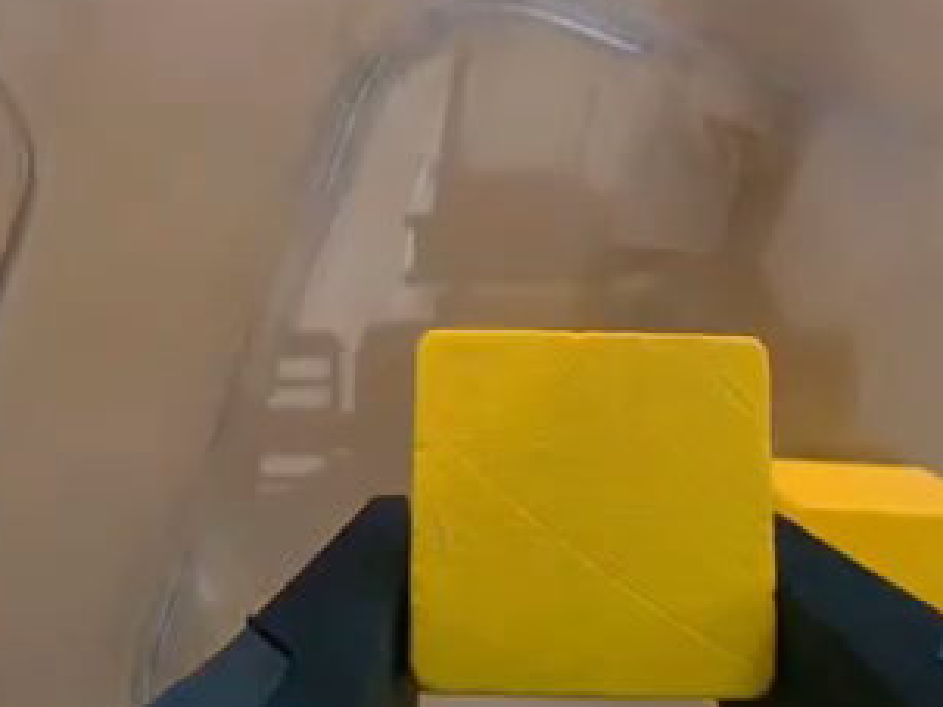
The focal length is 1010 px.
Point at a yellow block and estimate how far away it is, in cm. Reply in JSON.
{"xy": [589, 431], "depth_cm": 9.0}
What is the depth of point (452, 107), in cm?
16.6
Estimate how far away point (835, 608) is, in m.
0.077
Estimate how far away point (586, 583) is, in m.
0.089
